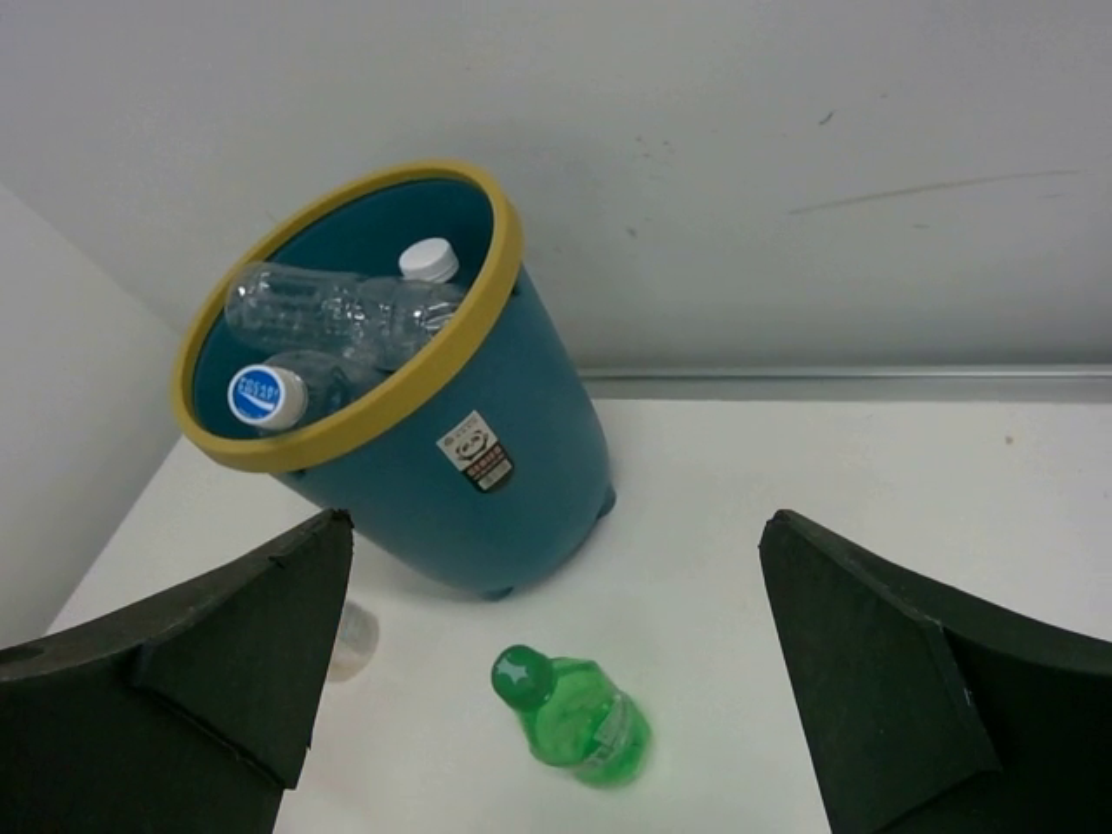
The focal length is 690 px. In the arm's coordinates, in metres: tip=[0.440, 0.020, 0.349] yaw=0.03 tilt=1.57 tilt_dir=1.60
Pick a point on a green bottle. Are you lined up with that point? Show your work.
Green bottle: at (584, 728)
Where the gripper would land if lowered straight down: (794, 826)
Error right in the picture: about -0.095 m
Error up in the picture: about 0.042 m
Picture right, in the arm's axes = (cos(yaw), sin(yaw)) = (cos(0.03), sin(0.03)) = (1.000, 0.030)
Picture up, in the arm's axes = (-sin(yaw), cos(yaw)) = (-0.030, 1.000)
Move = error right * picture right + error up * picture up = -0.095 * (1.000, 0.030) + 0.042 * (-0.030, 1.000) = (-0.096, 0.039) m
Target = tip + move = (0.440, 0.020) + (-0.096, 0.039) = (0.344, 0.059) m
Distance to move = sqrt((-0.096)^2 + 0.039^2) = 0.104 m
Lined up (within 0.02 m)? 0.104 >= 0.02, so no
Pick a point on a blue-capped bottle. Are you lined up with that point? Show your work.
Blue-capped bottle: at (287, 391)
Where the gripper would land if lowered straight down: (794, 826)
Error right in the picture: about -0.171 m
Error up in the picture: about 0.156 m
Picture right, in the arm's axes = (cos(yaw), sin(yaw)) = (cos(0.03), sin(0.03)) = (1.000, 0.030)
Picture up, in the arm's axes = (-sin(yaw), cos(yaw)) = (-0.030, 1.000)
Move = error right * picture right + error up * picture up = -0.171 * (1.000, 0.030) + 0.156 * (-0.030, 1.000) = (-0.176, 0.151) m
Target = tip + move = (0.440, 0.020) + (-0.176, 0.151) = (0.264, 0.171) m
Distance to move = sqrt((-0.176)^2 + 0.151^2) = 0.232 m
Lined up (within 0.02 m)? 0.232 >= 0.02, so no
